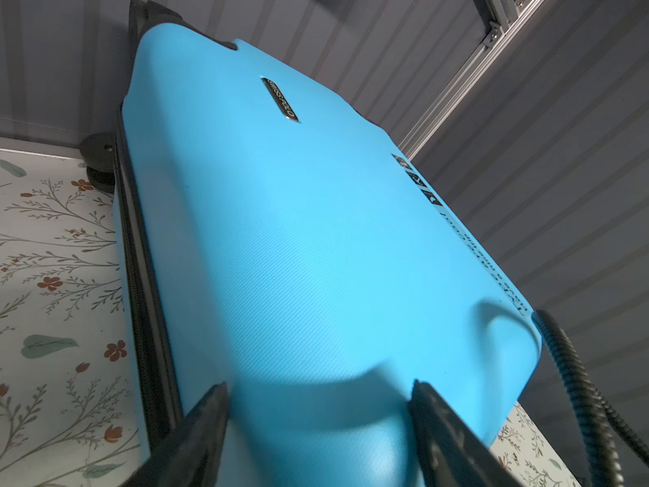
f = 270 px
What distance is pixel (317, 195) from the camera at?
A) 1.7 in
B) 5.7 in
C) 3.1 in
B
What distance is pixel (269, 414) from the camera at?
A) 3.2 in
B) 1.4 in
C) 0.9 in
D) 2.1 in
A
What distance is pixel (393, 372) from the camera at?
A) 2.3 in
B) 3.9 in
B
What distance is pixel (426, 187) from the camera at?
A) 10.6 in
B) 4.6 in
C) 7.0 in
A
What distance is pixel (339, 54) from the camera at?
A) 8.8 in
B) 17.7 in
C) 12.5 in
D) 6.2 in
B
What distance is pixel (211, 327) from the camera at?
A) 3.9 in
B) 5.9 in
A
